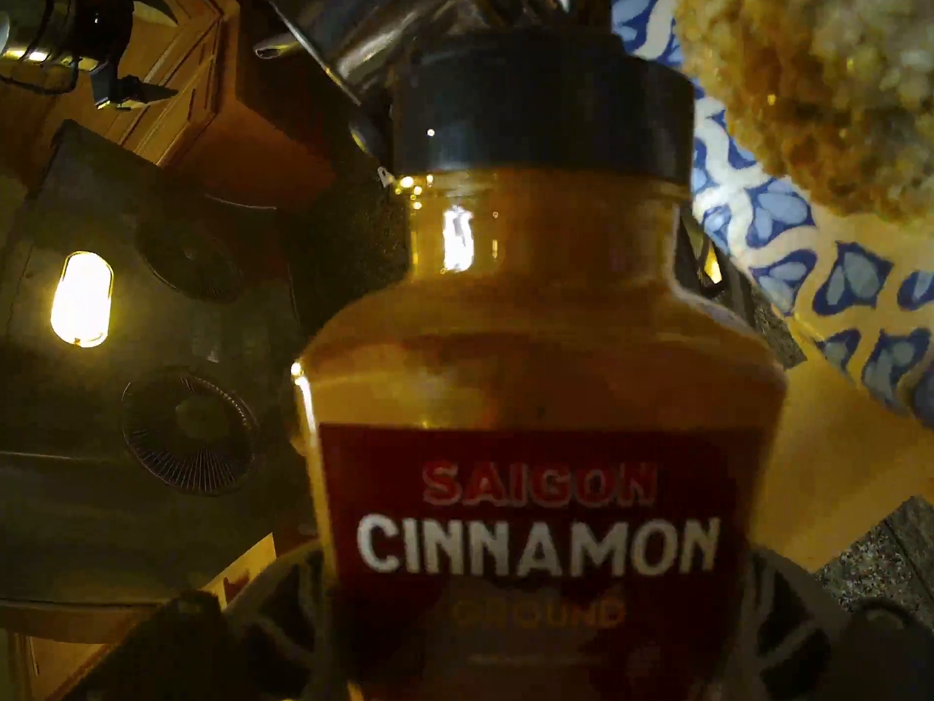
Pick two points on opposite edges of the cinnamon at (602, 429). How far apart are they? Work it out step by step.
Physical span: about 7.5 cm
Endpoints: (309, 478), (783, 400)
Span in the image = sqrt((783 - 309)^2 + (478 - 400)^2) = 480 px
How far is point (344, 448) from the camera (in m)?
0.070
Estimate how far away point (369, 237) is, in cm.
93.8
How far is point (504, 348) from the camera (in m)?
0.065
